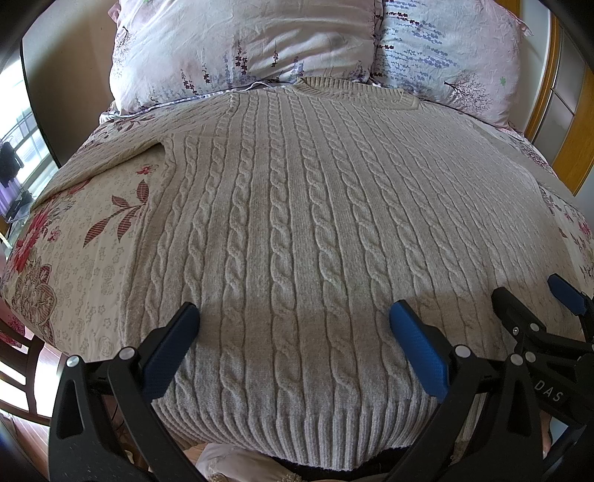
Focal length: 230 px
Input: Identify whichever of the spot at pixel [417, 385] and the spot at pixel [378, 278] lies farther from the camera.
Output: the spot at pixel [378, 278]
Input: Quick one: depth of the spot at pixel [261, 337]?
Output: 102 millimeters
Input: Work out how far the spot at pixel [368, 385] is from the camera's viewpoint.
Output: 87 millimeters
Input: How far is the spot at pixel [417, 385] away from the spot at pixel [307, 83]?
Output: 424 millimeters
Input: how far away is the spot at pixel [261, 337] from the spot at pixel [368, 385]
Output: 57 millimeters
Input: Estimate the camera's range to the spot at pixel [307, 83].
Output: 326 millimeters
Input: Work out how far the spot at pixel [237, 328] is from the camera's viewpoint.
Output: 104 millimeters
